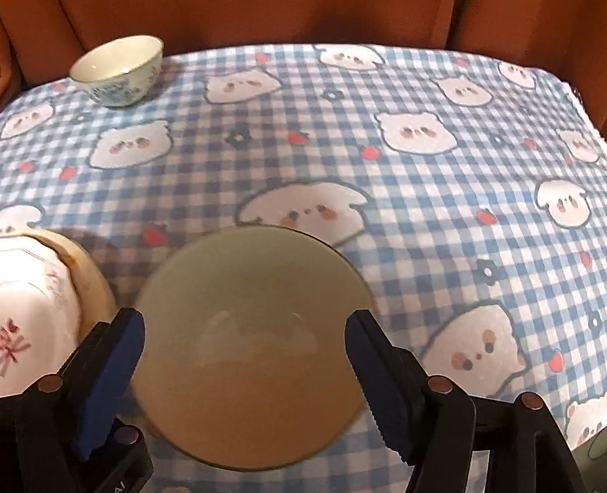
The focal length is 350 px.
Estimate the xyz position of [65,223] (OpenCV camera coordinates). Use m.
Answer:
(-0.233, -0.020, 0.281)

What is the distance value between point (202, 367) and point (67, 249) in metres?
0.15

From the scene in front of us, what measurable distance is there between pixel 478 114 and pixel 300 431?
0.46 metres

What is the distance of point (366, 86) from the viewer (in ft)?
1.41

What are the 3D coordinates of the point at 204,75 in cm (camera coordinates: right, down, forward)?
(-13.0, -23.6, 42.1)

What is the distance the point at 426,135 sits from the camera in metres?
0.38

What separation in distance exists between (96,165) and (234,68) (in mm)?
243

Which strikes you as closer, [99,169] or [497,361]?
[497,361]

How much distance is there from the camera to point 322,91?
0.41 metres

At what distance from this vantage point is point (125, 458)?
0.07m

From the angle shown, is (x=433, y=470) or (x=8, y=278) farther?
(x=8, y=278)

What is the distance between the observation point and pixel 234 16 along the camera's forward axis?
420 mm

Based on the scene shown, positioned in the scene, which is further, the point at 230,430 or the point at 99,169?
the point at 99,169

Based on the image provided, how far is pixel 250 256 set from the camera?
19.2 cm

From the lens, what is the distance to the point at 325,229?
0.30 meters

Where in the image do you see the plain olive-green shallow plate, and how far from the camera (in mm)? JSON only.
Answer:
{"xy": [252, 346], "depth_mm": 190}

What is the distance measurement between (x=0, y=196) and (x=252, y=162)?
12.37 inches

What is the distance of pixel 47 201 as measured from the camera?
0.29m
